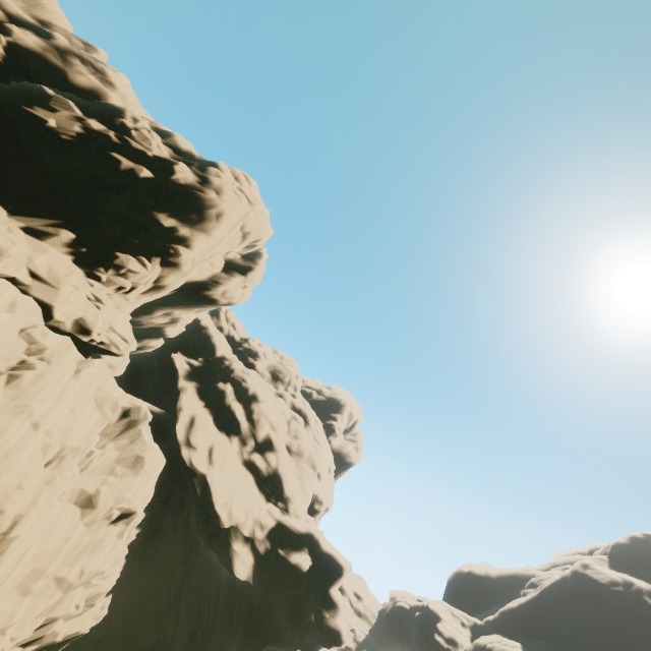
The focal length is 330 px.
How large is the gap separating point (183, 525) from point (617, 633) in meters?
63.0

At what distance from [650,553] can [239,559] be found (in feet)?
255

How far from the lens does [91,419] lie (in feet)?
49.6

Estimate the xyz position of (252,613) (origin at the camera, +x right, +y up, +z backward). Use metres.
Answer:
(-5.48, -21.72, -24.52)

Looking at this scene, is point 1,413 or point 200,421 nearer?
point 1,413

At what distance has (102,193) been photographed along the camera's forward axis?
17.9m

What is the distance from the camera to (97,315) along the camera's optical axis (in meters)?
16.1

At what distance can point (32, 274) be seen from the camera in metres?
14.5

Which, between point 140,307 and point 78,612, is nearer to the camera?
point 78,612

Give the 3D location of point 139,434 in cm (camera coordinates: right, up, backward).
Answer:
(-1078, -635, -1891)

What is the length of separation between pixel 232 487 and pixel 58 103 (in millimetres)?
28026

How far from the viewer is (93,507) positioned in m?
17.2

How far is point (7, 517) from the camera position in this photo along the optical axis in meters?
11.6

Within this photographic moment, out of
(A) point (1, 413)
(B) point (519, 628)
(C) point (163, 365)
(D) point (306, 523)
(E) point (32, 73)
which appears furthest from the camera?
(B) point (519, 628)

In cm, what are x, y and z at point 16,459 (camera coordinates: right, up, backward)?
(-1085, -470, -1144)

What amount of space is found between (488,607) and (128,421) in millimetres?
89894

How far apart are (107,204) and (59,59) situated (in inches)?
540

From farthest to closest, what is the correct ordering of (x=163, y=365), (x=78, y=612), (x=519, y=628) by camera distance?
1. (x=519, y=628)
2. (x=163, y=365)
3. (x=78, y=612)

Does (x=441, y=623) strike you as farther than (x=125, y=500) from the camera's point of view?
Yes

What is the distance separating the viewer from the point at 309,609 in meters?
25.3

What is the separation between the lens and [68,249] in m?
16.7

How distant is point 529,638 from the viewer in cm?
5084

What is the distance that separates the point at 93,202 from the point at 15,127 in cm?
415
